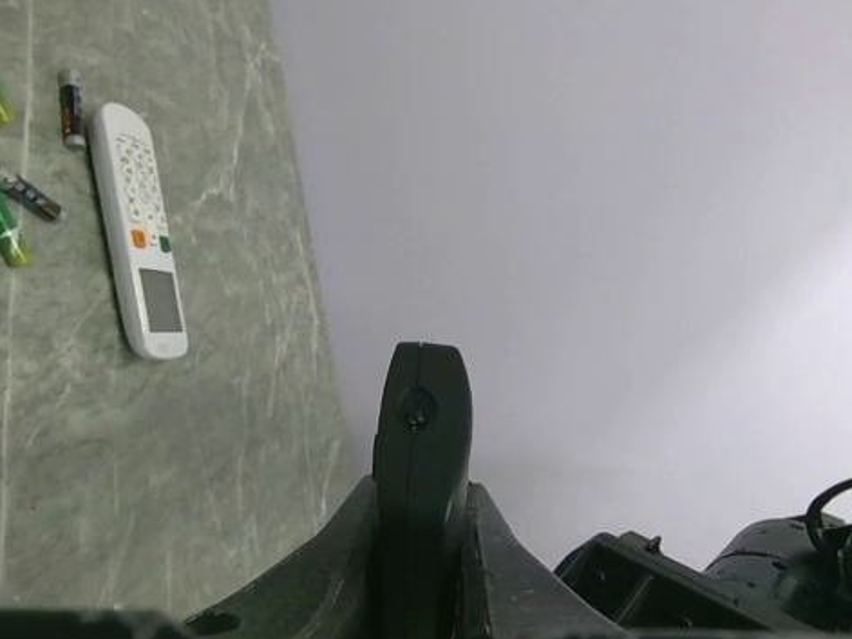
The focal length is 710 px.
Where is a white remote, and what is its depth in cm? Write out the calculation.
Pixel: (129, 196)
Edge pixels: (113, 104), (161, 358)
Apparent size = sqrt((161 - 113)^2 + (358 - 104)^2) = 258 px
True size ≈ 14.4 cm
Distance from the camera = focal length * true size / apparent size = 710 * 14.4 / 258 = 39.6 cm
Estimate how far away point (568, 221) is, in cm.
75.4
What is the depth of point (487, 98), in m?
0.746
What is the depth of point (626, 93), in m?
0.729
